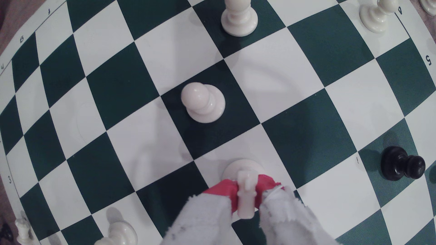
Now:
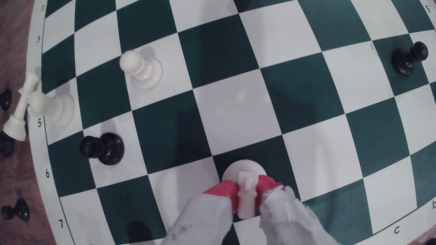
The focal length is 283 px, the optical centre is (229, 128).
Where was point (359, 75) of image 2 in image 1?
[341, 201]
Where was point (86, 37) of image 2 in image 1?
[52, 190]
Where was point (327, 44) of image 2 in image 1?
[302, 177]
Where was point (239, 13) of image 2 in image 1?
[195, 160]
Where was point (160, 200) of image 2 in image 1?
out of view
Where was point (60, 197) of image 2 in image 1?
out of view
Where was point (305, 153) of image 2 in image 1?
out of view
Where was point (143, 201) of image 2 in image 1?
out of view
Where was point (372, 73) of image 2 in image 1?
[356, 193]
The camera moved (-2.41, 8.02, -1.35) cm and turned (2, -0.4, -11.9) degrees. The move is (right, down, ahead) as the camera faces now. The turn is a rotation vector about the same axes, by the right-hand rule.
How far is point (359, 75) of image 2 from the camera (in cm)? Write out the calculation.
Same point in image 1: (341, 201)
Lens distortion: too large to triangulate
Estimated depth ~ 13.6 cm
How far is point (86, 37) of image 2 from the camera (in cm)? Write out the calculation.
Same point in image 1: (52, 190)
Lens distortion: too large to triangulate
Estimated depth ~ 15.2 cm
